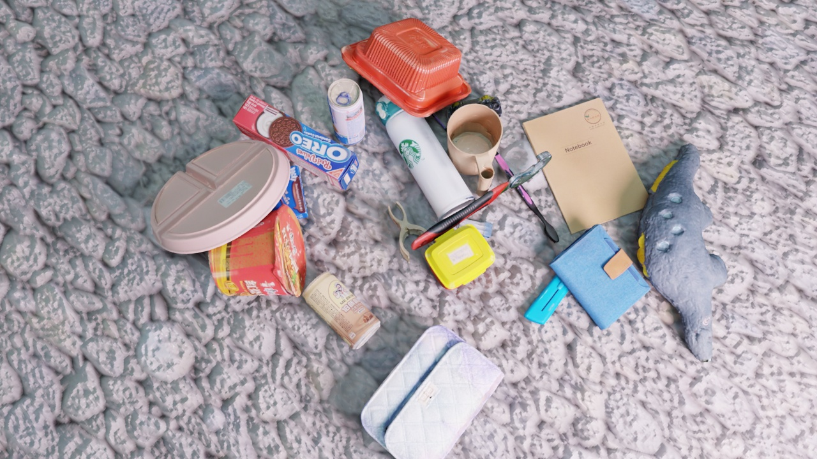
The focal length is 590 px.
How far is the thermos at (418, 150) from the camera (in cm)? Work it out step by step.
Edge pixels: (384, 96), (453, 213)
Physical size parallel to the image plane ≈ 22.0 cm
Size in pixels = √((453 − 384)² + (213 − 96)²) = 136 px
Depth = focal length × physical size ÷ size in pixels = 590 × 22.0 ÷ 136 = 95.4 cm
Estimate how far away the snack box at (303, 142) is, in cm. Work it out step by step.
Edge pixels: (240, 108), (355, 175)
Physical size parallel to the image plane ≈ 21.7 cm
Size in pixels = √((355 − 240)² + (175 − 108)²) = 133 px
Depth = focal length × physical size ÷ size in pixels = 590 × 21.7 ÷ 133 = 96.3 cm
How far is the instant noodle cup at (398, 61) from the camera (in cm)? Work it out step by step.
Edge pixels: (374, 29), (460, 100)
Physical size parallel to the image plane ≈ 18.0 cm
Size in pixels = √((460 − 374)² + (100 − 29)²) = 112 px
Depth = focal length × physical size ÷ size in pixels = 590 × 18.0 ÷ 112 = 94.8 cm
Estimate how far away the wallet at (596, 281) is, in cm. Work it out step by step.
Edge pixels: (572, 242), (628, 309)
Physical size parallel to the image plane ≈ 13.4 cm
Size in pixels = √((628 − 572)² + (309 − 242)²) = 87 px
Depth = focal length × physical size ÷ size in pixels = 590 × 13.4 ÷ 87 = 90.9 cm
